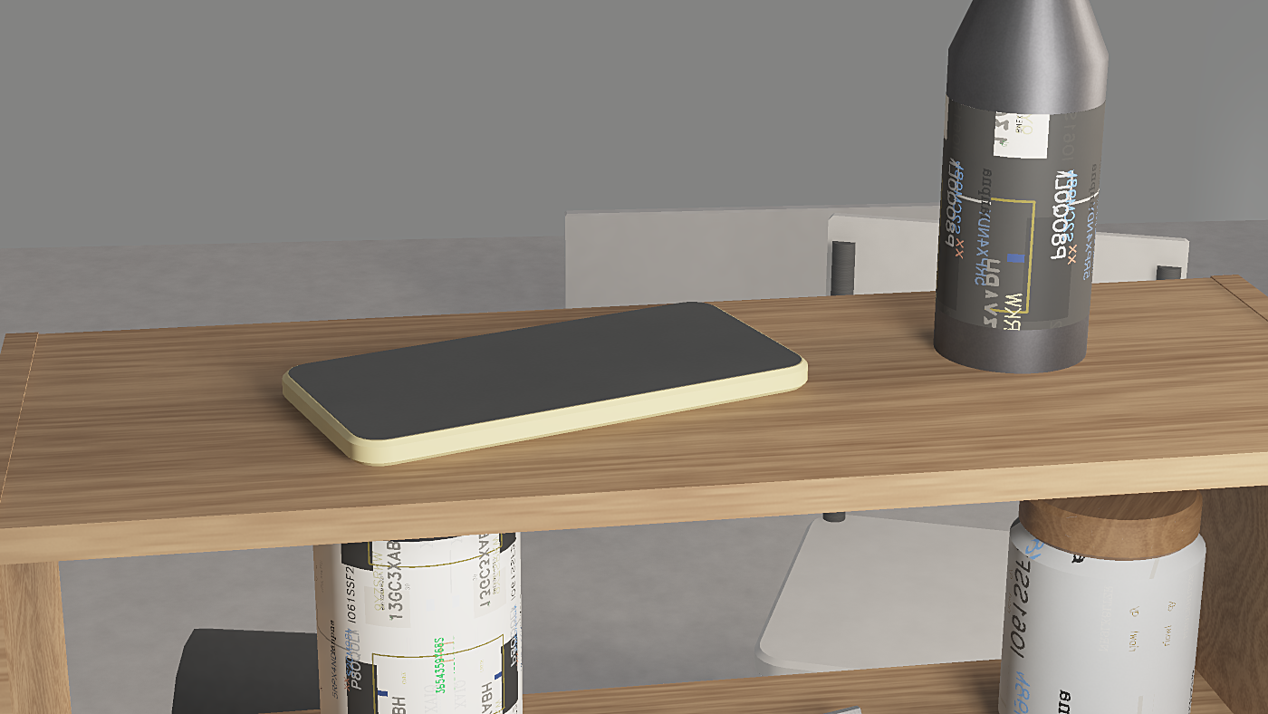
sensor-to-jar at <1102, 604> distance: 31.1 inches
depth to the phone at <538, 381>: 28.5 inches
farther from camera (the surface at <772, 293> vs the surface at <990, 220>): the surface at <772, 293>
